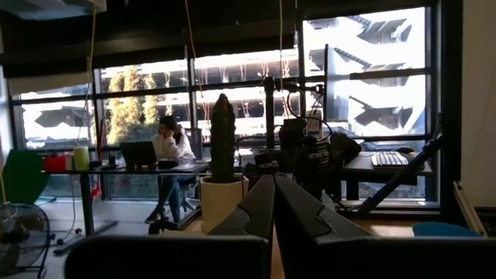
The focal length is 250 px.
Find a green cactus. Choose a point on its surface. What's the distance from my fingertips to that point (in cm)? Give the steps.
Where the fingertips would meet: pixel (273, 185), depth ≈ 11.0 cm
Green cactus: pixel (222, 128), depth ≈ 65.8 cm
Ahead = object depth − fingertip depth = 65.8 − 11.0 = 54.8 cm
Right of the fingertips ≈ -8.2 cm
Down from the fingertips ≈ -5.5 cm
Total distance = √(ahead² + right² + down²) = √(54.8² + (-8.2)² + (-5.5)²) = 55.7 cm
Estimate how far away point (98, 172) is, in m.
2.16
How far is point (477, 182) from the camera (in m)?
0.65
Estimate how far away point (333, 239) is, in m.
0.06
